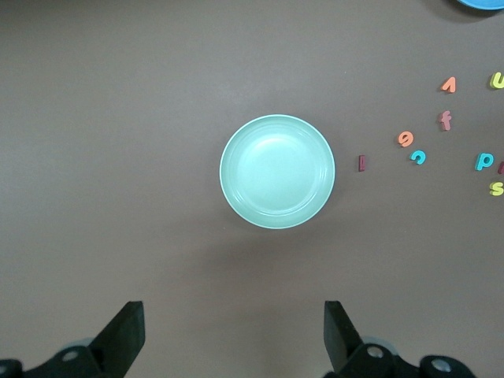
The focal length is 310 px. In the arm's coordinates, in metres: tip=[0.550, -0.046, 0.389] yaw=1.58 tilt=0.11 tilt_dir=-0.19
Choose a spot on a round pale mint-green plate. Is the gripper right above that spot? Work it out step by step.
Round pale mint-green plate: at (277, 161)
Spot straight below the gripper: (253, 184)
Offset right in the picture ≈ 0.043 m
Offset up in the picture ≈ 0.039 m
Picture right, in the arm's axes = (cos(yaw), sin(yaw)) = (cos(1.58), sin(1.58)) = (-0.009, 1.000)
Picture up, in the arm's axes = (-sin(yaw), cos(yaw)) = (-1.000, -0.009)
Move = offset right * picture right + offset up * picture up = 0.043 * (-0.009, 1.000) + 0.039 * (-1.000, -0.009) = (-0.039, 0.043) m
Target = tip + move = (0.550, -0.046) + (-0.039, 0.043) = (0.511, -0.003) m
Distance to move = sqrt((-0.039)^2 + 0.043^2) = 0.058 m
Lined up (within 0.02 m)? 0.058 >= 0.02, so no
